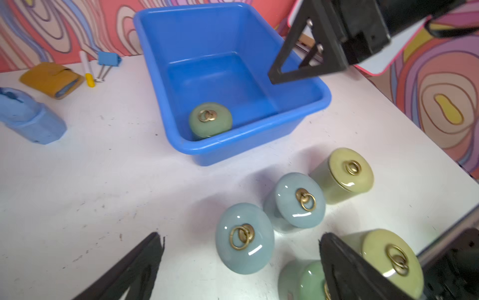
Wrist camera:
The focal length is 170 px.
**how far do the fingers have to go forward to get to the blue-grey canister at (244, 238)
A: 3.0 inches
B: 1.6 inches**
A

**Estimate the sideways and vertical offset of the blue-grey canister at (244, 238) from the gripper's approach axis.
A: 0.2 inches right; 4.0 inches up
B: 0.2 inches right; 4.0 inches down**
B

